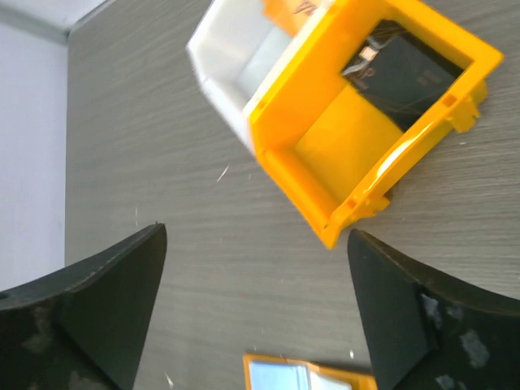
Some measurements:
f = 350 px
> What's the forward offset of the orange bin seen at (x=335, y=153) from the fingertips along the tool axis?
Roughly 16.3 cm.
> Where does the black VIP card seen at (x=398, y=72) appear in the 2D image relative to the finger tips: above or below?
Above.
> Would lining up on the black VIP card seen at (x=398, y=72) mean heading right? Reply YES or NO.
YES.
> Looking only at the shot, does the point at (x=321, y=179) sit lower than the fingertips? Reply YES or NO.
NO.
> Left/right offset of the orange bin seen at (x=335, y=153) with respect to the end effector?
Right 7.5 cm.
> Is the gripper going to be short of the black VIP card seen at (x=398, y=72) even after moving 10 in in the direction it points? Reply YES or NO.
NO.
